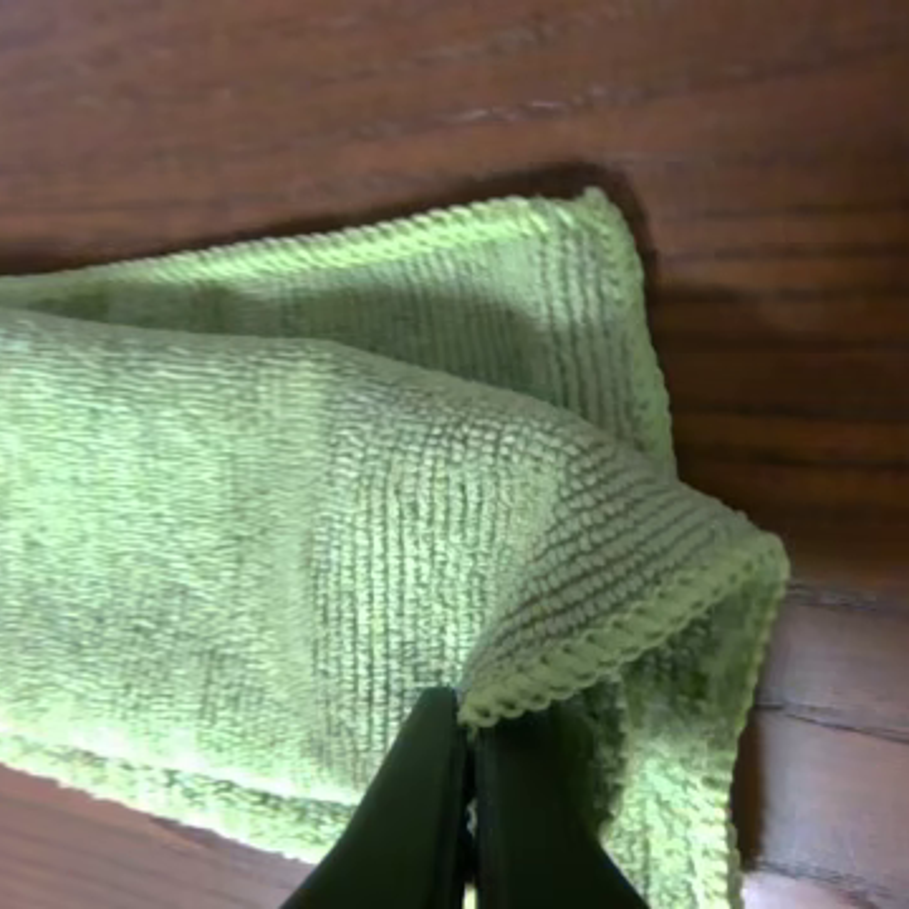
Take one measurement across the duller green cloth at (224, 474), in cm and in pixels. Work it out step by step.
Physical size ≈ 9.7 cm
Endpoints: (224, 248), (224, 834)
Size in pixels = 834 - 248 = 586 px
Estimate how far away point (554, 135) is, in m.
0.108
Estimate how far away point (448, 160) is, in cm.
11.4
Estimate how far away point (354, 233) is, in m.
0.117
